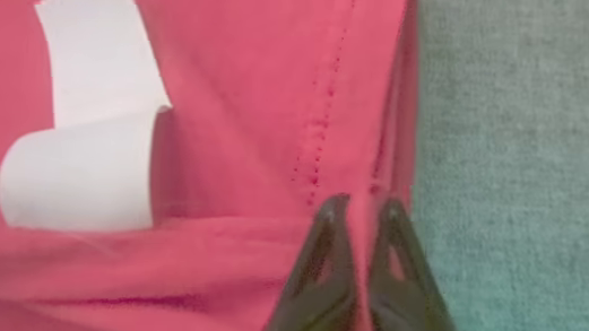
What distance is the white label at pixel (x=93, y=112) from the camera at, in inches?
5.1

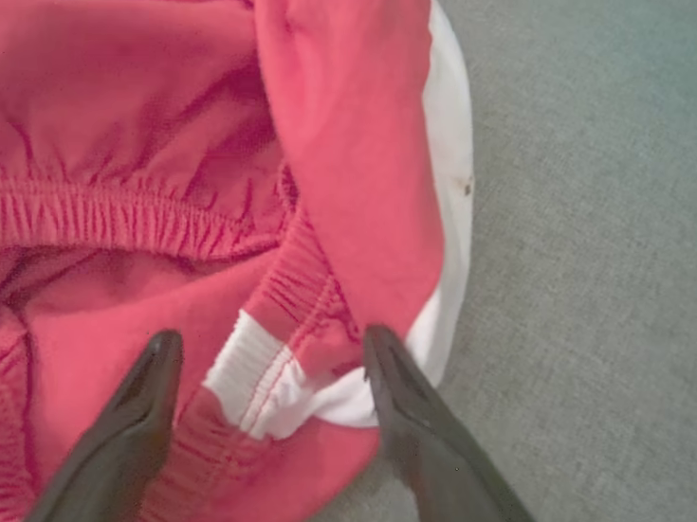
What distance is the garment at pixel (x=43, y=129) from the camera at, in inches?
4.3

